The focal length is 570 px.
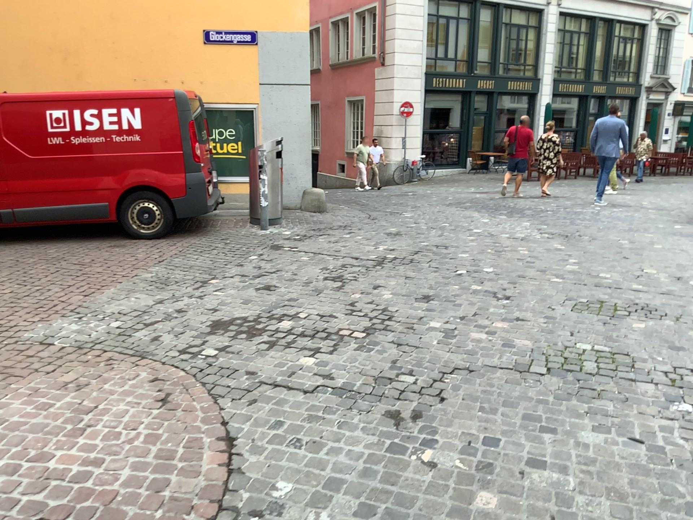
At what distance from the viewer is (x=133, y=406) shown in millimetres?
3020

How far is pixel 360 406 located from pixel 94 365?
5.60ft

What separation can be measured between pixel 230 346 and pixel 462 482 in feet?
6.50

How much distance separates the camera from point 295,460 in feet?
8.34

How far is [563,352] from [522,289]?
1352 mm

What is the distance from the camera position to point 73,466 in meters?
2.48

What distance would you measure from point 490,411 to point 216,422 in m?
1.39

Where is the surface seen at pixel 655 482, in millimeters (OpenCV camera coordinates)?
(1272, 897, 2324)

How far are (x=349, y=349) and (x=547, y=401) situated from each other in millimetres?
1294

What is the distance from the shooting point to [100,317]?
14.7ft

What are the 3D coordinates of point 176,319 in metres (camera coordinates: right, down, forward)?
(-1.27, 0.46, 4.41)

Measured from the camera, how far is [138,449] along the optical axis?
2.62m

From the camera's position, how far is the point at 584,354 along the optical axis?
363cm

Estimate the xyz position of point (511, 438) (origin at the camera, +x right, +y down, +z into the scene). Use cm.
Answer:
(80, 83, 268)

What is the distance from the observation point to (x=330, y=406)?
3021 mm

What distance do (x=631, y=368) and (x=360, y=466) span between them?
1.90m

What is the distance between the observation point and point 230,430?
2793mm

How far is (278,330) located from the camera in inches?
164
